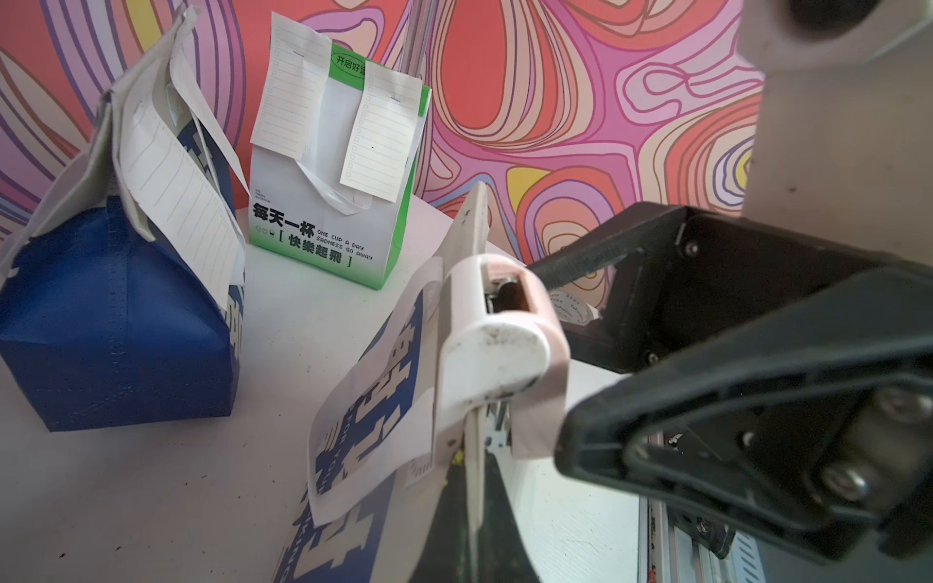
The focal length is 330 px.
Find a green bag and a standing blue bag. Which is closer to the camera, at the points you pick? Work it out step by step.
Green bag: pixel (329, 212), depth ≈ 44.2 cm
Standing blue bag: pixel (115, 329), depth ≈ 21.3 cm
Depths: 21.3 < 44.2
Answer: standing blue bag
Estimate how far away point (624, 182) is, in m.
0.635
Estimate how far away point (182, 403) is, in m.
0.275
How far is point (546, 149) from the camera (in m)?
0.677
